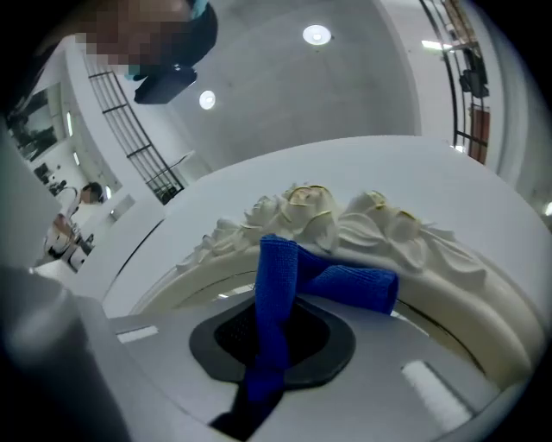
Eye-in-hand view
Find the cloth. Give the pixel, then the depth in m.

(279, 286), 0.075m

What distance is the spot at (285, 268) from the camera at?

0.077m

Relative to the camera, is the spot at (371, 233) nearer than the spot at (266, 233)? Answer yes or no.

yes

